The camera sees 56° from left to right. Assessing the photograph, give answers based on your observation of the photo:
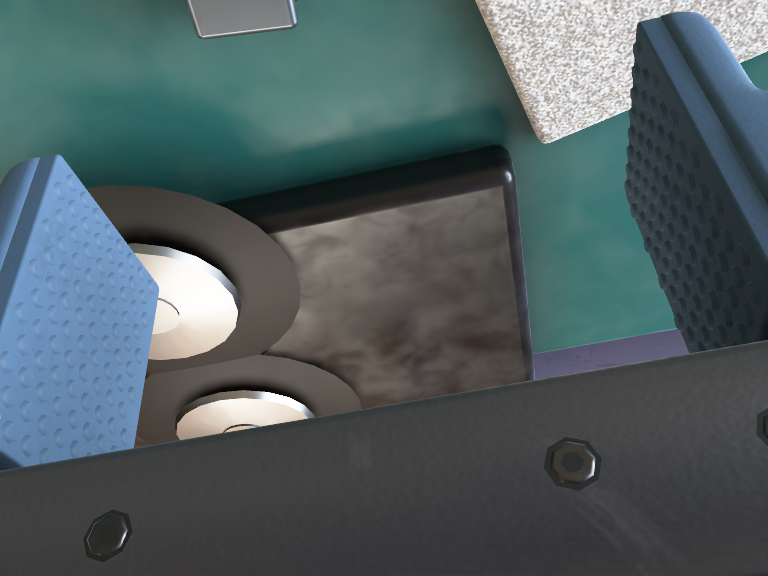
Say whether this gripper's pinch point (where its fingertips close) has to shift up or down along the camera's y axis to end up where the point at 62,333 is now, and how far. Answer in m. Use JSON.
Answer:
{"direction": "down", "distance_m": 0.028}

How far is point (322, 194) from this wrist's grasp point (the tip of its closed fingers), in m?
0.323

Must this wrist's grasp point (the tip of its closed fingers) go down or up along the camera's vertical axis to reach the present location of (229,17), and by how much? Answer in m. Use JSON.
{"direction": "up", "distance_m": 0.106}

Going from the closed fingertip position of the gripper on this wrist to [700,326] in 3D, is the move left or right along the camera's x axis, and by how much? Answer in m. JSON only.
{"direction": "right", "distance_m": 0.050}

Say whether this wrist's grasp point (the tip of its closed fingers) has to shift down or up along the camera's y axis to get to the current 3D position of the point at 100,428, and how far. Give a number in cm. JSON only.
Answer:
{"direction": "down", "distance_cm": 4.3}

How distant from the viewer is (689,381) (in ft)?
0.211

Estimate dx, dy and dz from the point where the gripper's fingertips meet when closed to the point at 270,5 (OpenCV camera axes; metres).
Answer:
(-0.048, -0.110, 0.203)

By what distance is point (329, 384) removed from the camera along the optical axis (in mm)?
587

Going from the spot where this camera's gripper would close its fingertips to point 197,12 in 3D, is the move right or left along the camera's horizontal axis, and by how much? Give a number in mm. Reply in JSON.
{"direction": "left", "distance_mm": 82}

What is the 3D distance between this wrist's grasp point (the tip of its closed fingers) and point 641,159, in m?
0.048

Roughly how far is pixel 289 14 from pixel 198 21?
43 millimetres

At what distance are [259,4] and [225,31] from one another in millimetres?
22

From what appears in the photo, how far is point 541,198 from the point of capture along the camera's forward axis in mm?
493

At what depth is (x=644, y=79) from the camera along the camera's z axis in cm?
10.8

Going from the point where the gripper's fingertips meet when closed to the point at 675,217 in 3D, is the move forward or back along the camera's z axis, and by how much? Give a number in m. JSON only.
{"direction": "back", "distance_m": 0.022}

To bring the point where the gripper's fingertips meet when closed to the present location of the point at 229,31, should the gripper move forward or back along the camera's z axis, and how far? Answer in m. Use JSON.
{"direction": "forward", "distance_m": 0.212}

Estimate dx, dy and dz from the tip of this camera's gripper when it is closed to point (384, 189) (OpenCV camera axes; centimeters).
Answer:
(0.4, -4.0, 31.0)

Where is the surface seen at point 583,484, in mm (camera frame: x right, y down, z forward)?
(17, 17, 61)

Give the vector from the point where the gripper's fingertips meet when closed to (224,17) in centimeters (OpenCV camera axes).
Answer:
(-7.0, -10.6, 20.6)
